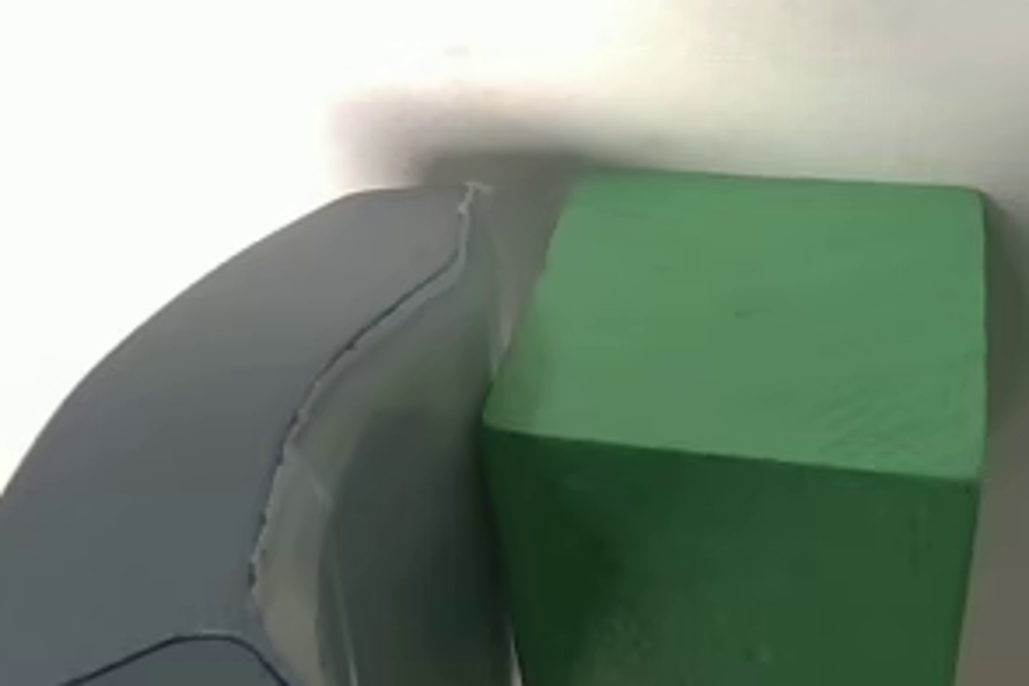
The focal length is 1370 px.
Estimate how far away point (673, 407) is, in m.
0.109
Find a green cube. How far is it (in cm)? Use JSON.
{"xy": [747, 453], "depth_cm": 10.4}
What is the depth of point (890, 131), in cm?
12.9
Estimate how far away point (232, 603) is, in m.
0.077
